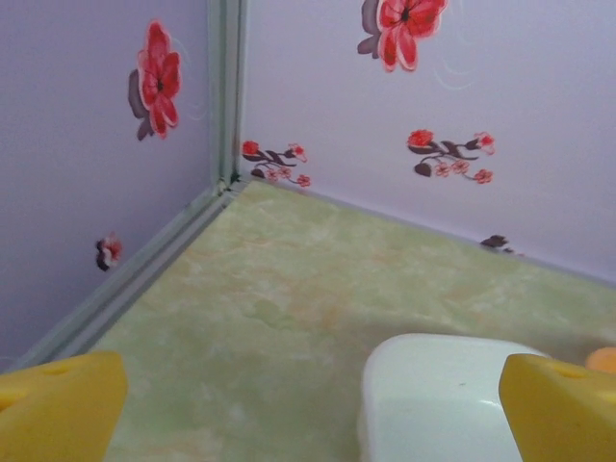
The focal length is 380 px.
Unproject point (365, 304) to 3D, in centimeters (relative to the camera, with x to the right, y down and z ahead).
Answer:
(5.8, 7.5, 38.3)

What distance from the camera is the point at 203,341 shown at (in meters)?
0.323

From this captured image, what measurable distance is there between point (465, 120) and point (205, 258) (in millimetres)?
342

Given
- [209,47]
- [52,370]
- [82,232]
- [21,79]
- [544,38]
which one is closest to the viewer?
[52,370]

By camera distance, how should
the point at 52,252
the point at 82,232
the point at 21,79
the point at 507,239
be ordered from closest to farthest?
the point at 21,79 → the point at 52,252 → the point at 82,232 → the point at 507,239

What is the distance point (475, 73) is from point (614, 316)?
315 millimetres

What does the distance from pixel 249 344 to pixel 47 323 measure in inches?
7.73

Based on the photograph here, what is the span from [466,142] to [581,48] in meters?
0.140

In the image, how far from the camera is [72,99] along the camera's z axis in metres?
0.305

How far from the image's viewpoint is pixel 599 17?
0.365 m

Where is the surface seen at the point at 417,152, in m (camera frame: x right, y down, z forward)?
(0.141, -0.101, 0.489)

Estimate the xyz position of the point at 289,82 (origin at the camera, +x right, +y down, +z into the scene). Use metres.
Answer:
(-0.025, -0.193, 0.492)

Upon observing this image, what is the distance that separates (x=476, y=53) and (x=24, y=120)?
1.412ft

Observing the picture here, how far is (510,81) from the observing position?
41.5 cm

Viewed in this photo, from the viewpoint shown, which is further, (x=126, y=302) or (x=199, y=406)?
(x=126, y=302)

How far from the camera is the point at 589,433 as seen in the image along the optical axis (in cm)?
6.4

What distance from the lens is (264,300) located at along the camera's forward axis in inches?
14.47

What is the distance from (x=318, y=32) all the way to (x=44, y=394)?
0.468 meters

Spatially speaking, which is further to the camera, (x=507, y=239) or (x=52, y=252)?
(x=507, y=239)

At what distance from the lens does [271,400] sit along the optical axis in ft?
0.953

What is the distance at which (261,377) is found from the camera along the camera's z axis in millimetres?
304

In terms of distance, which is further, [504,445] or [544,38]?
[544,38]

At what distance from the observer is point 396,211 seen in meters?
0.542
